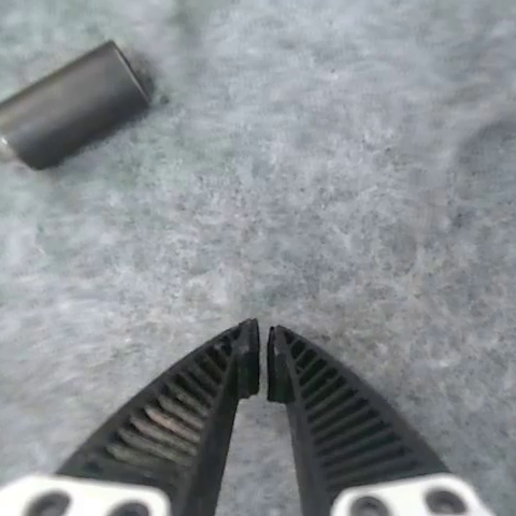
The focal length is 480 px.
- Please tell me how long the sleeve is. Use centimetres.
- around 3.5cm
